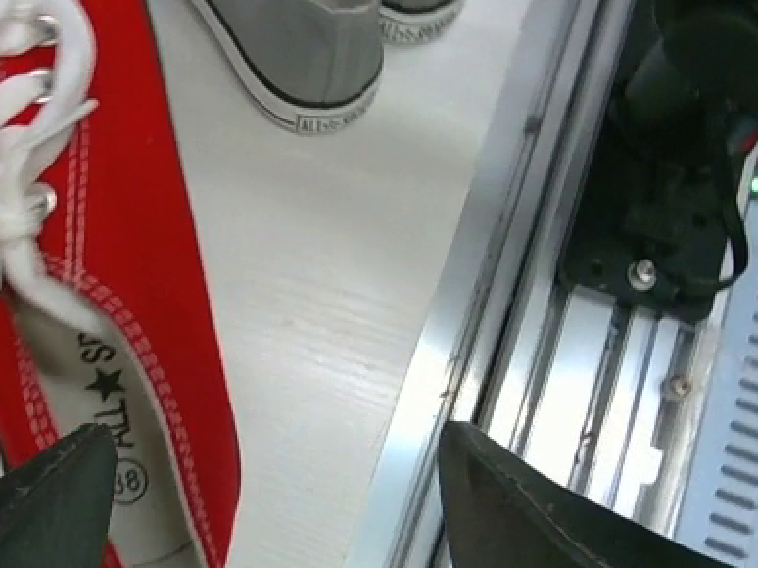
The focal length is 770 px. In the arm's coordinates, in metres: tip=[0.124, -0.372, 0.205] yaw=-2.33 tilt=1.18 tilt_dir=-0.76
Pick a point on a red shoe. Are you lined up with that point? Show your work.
Red shoe: pixel (30, 153)
Where the gripper would land, going straight down: (277, 524)
Error right in the picture ≈ -0.058 m
Error up in the picture ≈ 0.072 m
Picture right, in the arm's axes = (cos(yaw), sin(yaw)) = (cos(-2.33), sin(-2.33)) = (-0.688, -0.725)
Picture up, in the arm's axes = (-sin(yaw), cos(yaw)) = (0.725, -0.688)
Move = error right × picture right + error up × picture up = -0.058 × (-0.688, -0.725) + 0.072 × (0.725, -0.688) = (0.092, -0.007) m
Goal = tip + move = (0.124, -0.372) + (0.092, -0.007) = (0.216, -0.379) m
Length of the move = √(0.092² + (-0.007)²) = 0.092 m
Lined up (within 0.02 m)? 0.092 ≥ 0.02, so no
